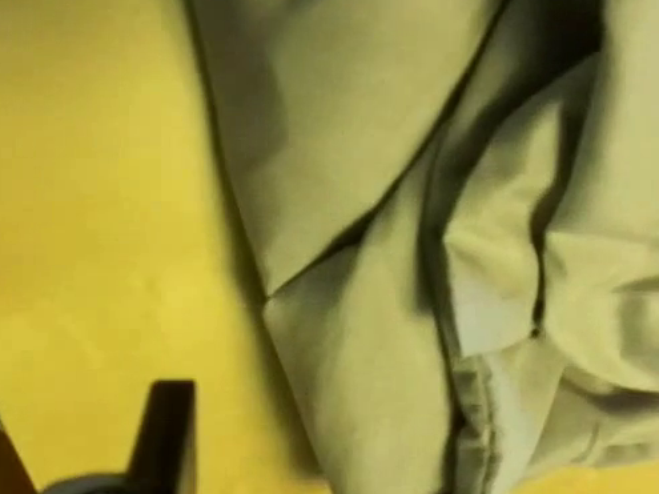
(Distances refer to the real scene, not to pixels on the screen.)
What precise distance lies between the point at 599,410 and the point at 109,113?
178 mm

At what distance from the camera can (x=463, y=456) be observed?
0.292 meters

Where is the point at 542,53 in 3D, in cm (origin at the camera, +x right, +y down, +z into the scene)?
(5.4, -4.9, 26.0)

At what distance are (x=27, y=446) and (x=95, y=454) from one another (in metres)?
0.024

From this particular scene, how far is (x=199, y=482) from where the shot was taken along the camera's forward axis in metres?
0.355

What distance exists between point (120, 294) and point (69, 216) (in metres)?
0.032

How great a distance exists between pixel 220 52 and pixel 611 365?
143 mm

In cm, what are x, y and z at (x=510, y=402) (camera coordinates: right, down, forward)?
(5.2, 4.6, 28.6)

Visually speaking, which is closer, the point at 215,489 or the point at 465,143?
the point at 465,143

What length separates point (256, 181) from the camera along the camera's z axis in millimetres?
276

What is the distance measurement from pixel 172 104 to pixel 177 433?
170 mm

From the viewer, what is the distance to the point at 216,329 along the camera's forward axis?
32.8cm

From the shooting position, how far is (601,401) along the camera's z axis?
0.317 m

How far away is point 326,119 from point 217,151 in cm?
5.3

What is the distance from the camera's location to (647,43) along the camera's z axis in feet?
0.773

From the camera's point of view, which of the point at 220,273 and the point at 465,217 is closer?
the point at 465,217

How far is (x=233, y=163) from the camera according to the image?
0.280 metres

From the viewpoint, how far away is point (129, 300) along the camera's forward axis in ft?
1.034

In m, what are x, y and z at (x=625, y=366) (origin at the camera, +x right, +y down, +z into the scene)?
(0.085, 0.035, 0.290)

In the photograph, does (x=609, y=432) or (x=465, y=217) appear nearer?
(x=465, y=217)

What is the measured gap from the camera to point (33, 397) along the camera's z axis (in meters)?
0.323
